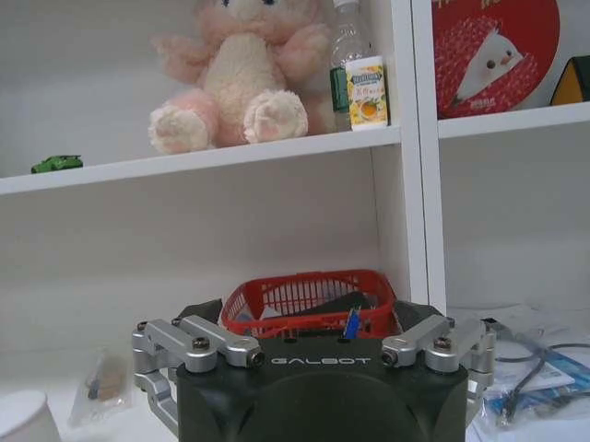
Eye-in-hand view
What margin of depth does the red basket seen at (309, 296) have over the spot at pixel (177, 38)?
153 mm

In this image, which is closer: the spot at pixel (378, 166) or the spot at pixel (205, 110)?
the spot at pixel (205, 110)

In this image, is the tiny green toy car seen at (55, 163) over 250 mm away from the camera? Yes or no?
yes

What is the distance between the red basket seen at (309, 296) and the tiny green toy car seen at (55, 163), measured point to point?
445 mm

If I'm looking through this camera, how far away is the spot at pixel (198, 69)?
507 mm

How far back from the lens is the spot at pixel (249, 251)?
660 mm

